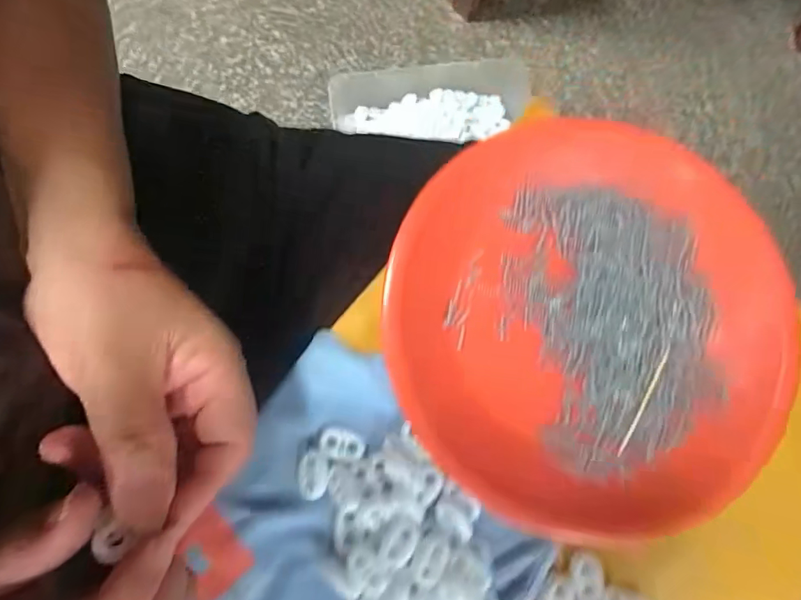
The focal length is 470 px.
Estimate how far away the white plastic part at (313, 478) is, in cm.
22.6
